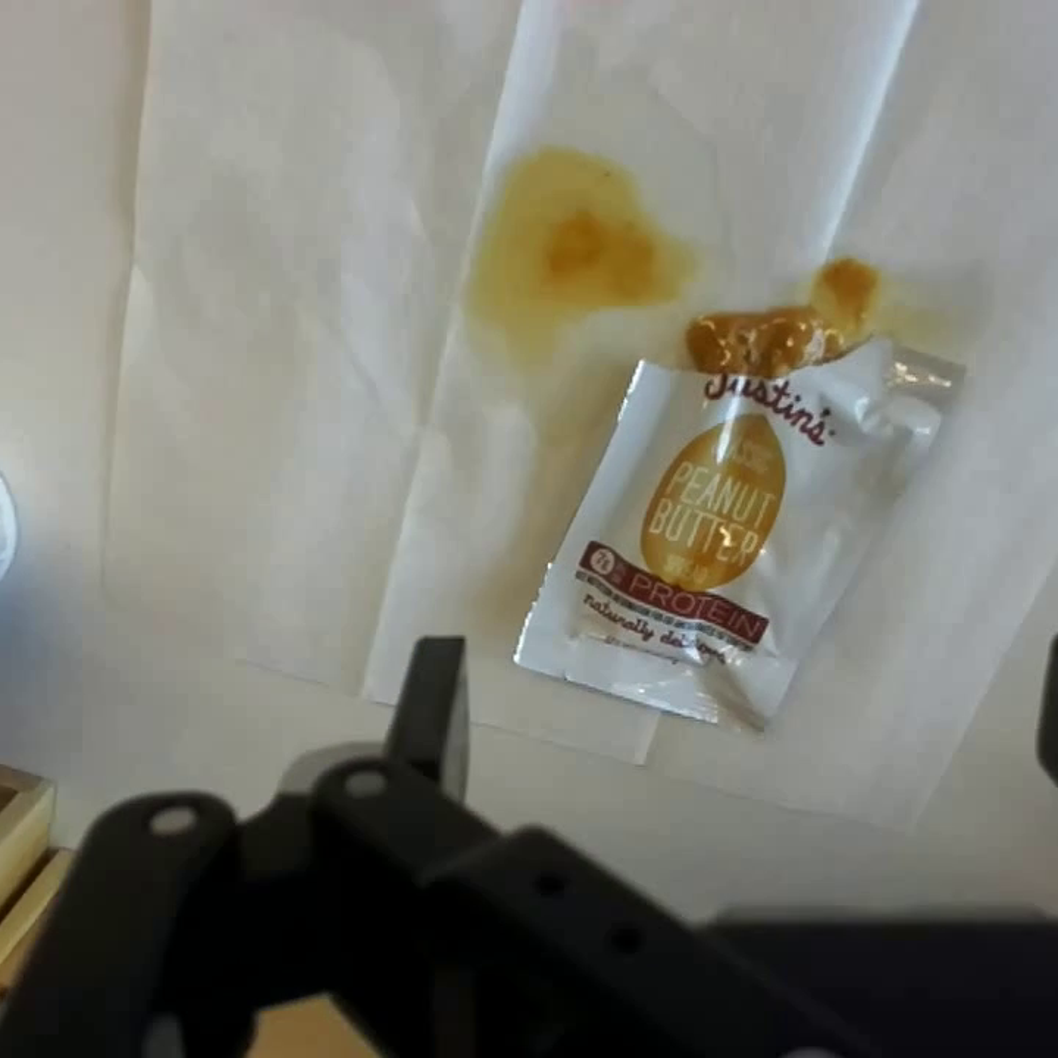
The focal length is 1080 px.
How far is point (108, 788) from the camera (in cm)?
34.2
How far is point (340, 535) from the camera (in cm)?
29.7
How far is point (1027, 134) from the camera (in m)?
0.240
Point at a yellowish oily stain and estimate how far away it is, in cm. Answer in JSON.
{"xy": [567, 256], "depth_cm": 26.0}
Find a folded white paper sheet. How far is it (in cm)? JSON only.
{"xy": [274, 443], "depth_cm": 28.8}
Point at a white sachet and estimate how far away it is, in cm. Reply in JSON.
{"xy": [700, 634], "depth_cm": 28.7}
